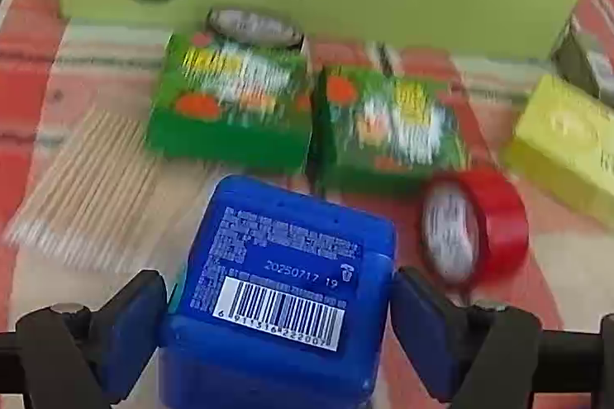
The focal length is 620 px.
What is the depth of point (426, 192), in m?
0.23
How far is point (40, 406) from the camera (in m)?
0.07
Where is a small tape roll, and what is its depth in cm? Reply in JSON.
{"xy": [473, 211], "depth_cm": 19.9}
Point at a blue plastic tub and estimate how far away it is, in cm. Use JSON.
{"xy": [270, 342], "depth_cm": 12.6}
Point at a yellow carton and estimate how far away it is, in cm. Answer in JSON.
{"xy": [573, 148], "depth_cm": 26.8}
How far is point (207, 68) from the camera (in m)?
0.25
